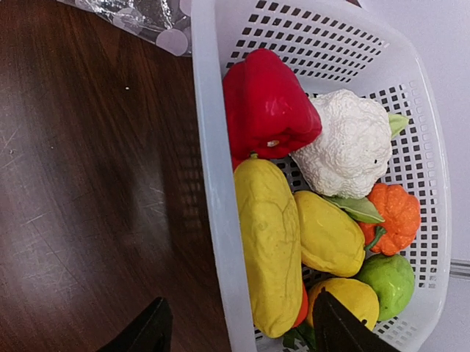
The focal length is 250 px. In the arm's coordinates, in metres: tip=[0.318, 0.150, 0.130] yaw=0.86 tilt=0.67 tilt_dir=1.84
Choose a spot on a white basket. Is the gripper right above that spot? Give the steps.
White basket: at (333, 44)
Going straight down, the gripper lands at: (229, 296)
Error right in the picture ≈ 0.118 m
Error up in the picture ≈ 0.190 m
Picture right, in the arm's axes = (cos(yaw), sin(yaw)) = (cos(0.86), sin(0.86)) = (0.652, 0.758)
Picture up, in the arm's axes = (-sin(yaw), cos(yaw)) = (-0.758, 0.652)
Move = error right × picture right + error up × picture up = 0.118 × (0.652, 0.758) + 0.190 × (-0.758, 0.652) = (-0.067, 0.213) m
Target = tip + move = (0.318, 0.150) + (-0.067, 0.213) = (0.251, 0.363) m
Distance to move = √((-0.067)² + 0.213²) = 0.223 m
Lined up (within 0.02 m)? 0.223 ≥ 0.02, so no
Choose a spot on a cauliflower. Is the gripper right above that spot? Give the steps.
Cauliflower: at (343, 163)
Going straight down, the gripper lands at: (229, 296)
Error right in the picture ≈ 0.115 m
Error up in the picture ≈ 0.075 m
Picture right, in the arm's axes = (cos(yaw), sin(yaw)) = (cos(0.86), sin(0.86)) = (0.652, 0.758)
Picture up, in the arm's axes = (-sin(yaw), cos(yaw)) = (-0.758, 0.652)
Move = error right × picture right + error up × picture up = 0.115 × (0.652, 0.758) + 0.075 × (-0.758, 0.652) = (0.018, 0.136) m
Target = tip + move = (0.318, 0.150) + (0.018, 0.136) = (0.336, 0.286) m
Distance to move = √(0.018² + 0.136²) = 0.137 m
Lined up (within 0.02 m)? 0.137 ≥ 0.02, so no
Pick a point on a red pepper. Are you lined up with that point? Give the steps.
Red pepper: at (273, 120)
Going straight down, the gripper lands at: (229, 296)
Error right in the picture ≈ 0.039 m
Error up in the picture ≈ 0.096 m
Picture right, in the arm's axes = (cos(yaw), sin(yaw)) = (cos(0.86), sin(0.86)) = (0.652, 0.758)
Picture up, in the arm's axes = (-sin(yaw), cos(yaw)) = (-0.758, 0.652)
Move = error right × picture right + error up × picture up = 0.039 × (0.652, 0.758) + 0.096 × (-0.758, 0.652) = (-0.047, 0.092) m
Target = tip + move = (0.318, 0.150) + (-0.047, 0.092) = (0.271, 0.242) m
Distance to move = √((-0.047)² + 0.092²) = 0.103 m
Lined up (within 0.02 m)? 0.103 ≥ 0.02, so no
